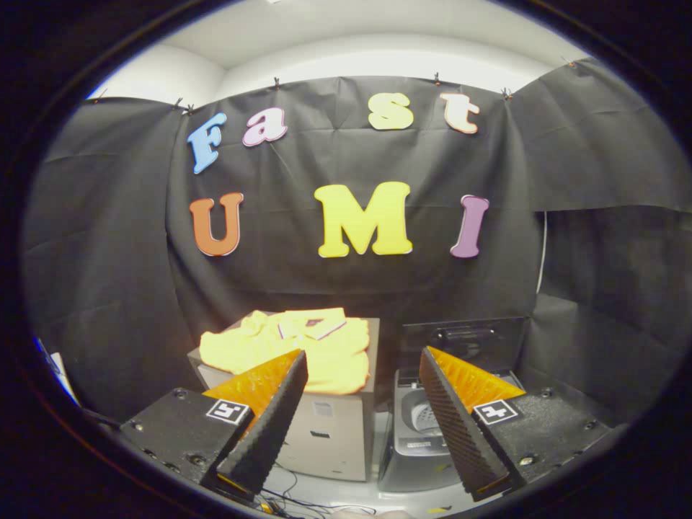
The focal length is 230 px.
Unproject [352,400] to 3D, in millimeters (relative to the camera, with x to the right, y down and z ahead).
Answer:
(4, 272, 323)

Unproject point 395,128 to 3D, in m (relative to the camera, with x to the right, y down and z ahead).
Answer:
(0.185, -0.612, 0.785)

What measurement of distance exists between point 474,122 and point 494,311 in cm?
98.7

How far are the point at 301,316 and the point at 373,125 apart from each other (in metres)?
0.847

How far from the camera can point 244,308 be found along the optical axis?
992mm

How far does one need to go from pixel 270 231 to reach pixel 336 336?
63.2 cm

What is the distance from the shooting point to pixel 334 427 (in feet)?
1.150

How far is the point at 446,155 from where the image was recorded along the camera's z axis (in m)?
0.781

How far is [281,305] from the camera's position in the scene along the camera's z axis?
3.204 feet

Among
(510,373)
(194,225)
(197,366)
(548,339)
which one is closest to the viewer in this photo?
(197,366)

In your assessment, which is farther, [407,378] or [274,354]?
[407,378]

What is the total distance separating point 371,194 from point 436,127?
0.458 meters

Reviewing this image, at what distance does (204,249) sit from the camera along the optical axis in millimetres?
954

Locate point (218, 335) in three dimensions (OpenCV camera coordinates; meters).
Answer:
(-0.266, 0.174, 0.397)

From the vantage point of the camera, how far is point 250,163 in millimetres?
866

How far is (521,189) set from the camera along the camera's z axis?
742 millimetres

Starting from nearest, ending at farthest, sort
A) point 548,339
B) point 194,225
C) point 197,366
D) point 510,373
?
point 197,366
point 510,373
point 548,339
point 194,225

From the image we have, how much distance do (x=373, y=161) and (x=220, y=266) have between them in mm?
837

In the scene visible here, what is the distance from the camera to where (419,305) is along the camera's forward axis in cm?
94.0

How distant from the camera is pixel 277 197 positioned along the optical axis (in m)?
0.884

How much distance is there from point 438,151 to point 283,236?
745mm

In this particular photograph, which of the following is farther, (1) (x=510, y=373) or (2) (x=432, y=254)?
(2) (x=432, y=254)

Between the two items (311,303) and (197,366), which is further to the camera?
(311,303)
